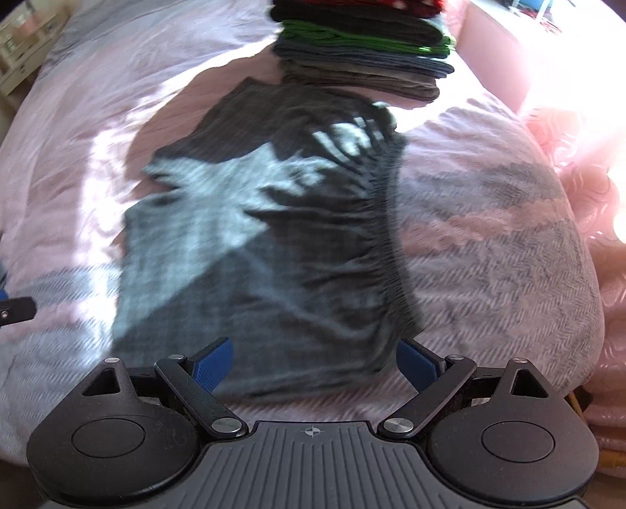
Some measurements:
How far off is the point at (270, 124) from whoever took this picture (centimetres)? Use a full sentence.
From where the picture was taken, the point at (270, 124) is about 41.3 centimetres away.

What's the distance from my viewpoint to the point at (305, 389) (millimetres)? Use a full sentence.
Along the camera's viewing axis, the point at (305, 389) is 261 millimetres out.

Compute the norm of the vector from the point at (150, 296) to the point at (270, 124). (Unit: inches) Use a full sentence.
Between the point at (150, 296) and the point at (270, 124), the distance is 12.1 inches.

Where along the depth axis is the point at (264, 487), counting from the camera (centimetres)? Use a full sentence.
Looking through the camera, the point at (264, 487) is about 4.1 centimetres away.

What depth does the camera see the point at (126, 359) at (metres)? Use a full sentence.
Measured from the camera, the point at (126, 359) is 0.283 metres away.

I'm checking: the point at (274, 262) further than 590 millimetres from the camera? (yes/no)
no

